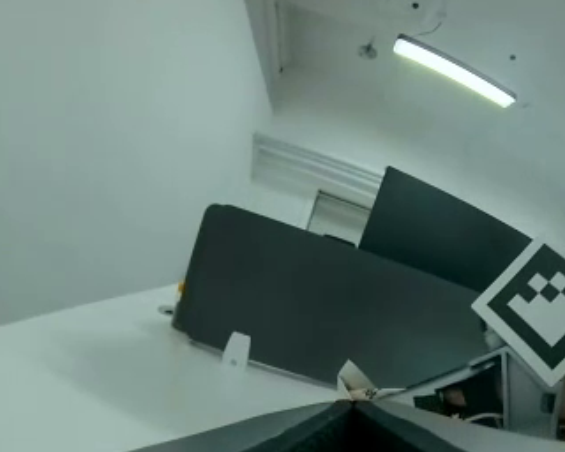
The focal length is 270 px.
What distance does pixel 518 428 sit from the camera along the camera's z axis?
0.08 metres

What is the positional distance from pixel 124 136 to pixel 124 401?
4.498ft

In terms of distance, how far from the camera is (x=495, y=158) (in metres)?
3.00

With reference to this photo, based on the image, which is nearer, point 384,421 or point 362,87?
point 384,421

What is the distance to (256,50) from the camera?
267.7 centimetres

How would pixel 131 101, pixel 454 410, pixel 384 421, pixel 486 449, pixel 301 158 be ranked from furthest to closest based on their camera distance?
pixel 301 158 → pixel 131 101 → pixel 454 410 → pixel 384 421 → pixel 486 449

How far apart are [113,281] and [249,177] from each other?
234.3 cm

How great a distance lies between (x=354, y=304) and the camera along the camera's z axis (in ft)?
1.36

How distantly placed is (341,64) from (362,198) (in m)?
1.80

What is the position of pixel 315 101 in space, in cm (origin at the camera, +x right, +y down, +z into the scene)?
(38.1, -167.6, 348.3)

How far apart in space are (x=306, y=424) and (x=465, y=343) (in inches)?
18.45

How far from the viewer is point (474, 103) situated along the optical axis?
2642 mm

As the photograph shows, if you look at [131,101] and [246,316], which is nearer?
[246,316]

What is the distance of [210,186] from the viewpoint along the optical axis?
2499 mm

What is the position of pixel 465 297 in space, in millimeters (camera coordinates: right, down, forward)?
(323, 122, 388)

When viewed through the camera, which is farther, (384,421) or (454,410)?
(454,410)

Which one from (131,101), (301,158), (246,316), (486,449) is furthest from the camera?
(301,158)

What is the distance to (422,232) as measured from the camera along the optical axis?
22.07 inches

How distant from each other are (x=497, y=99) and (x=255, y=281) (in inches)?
108.03

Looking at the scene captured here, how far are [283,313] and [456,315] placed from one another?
31.1cm

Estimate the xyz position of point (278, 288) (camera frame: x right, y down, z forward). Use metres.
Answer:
(-0.009, 0.102, 0.433)

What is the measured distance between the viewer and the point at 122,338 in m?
0.40

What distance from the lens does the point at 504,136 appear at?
108.87 inches
